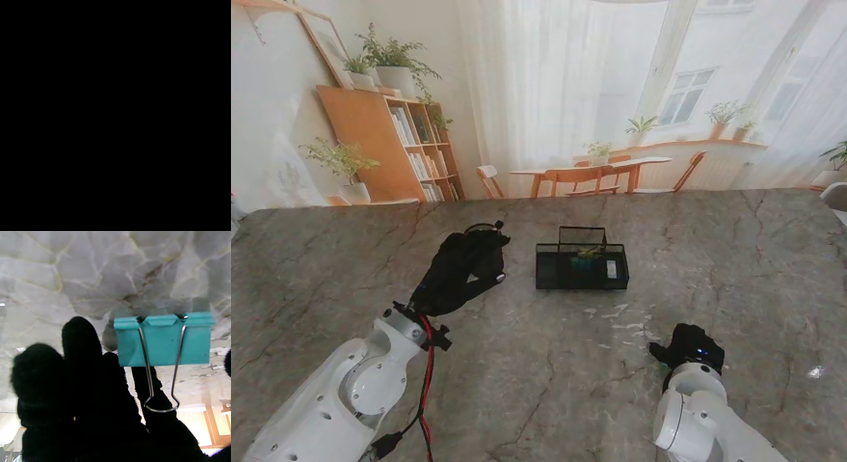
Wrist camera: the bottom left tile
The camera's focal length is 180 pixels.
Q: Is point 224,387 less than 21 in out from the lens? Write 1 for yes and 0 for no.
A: 1
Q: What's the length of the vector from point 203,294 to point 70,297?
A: 2.4 in.
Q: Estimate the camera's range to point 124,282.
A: 2.8 in.
